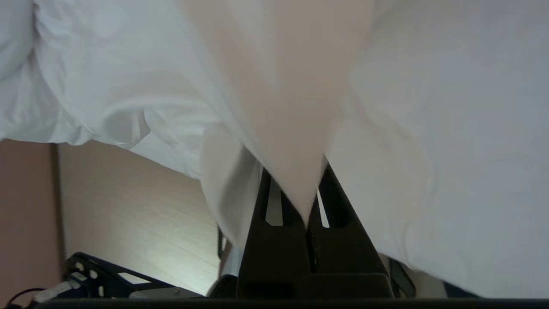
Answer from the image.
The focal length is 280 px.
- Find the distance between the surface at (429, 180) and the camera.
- 289 mm
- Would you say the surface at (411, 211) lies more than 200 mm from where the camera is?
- Yes
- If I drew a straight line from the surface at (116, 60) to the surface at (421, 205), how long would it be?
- 435 mm
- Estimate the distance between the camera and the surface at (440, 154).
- 280 mm
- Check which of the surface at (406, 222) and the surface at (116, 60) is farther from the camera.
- The surface at (116, 60)
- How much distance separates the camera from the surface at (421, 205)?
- 298 mm
